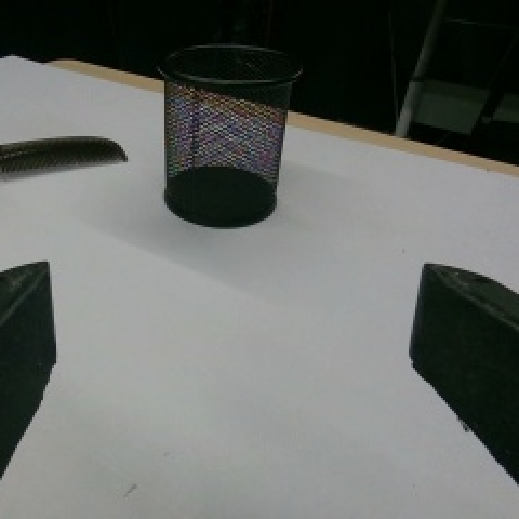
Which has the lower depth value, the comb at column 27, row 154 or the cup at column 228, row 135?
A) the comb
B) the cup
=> B) the cup
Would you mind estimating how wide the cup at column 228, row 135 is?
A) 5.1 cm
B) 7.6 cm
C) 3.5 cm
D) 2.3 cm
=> B) 7.6 cm
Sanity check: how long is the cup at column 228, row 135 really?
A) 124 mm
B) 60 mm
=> A) 124 mm
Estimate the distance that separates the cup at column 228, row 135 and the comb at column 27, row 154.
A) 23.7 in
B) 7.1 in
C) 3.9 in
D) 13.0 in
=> B) 7.1 in
